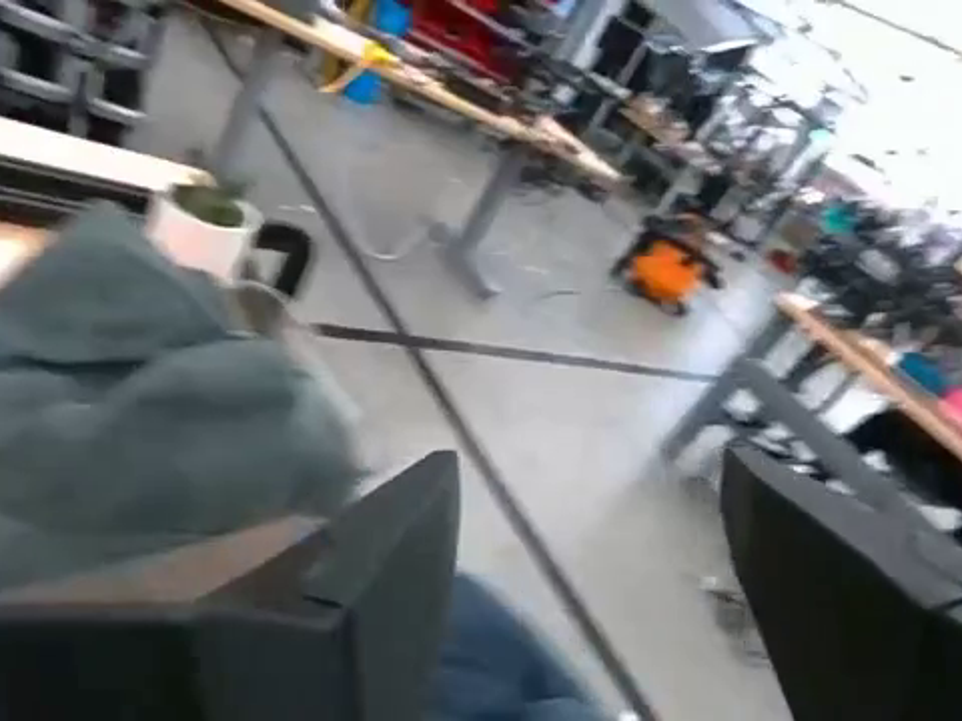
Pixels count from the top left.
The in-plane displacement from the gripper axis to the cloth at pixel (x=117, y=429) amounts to 17.6 centimeters to the left and 6.1 centimeters down.
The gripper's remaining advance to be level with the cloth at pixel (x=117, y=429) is 13.9 centimeters.
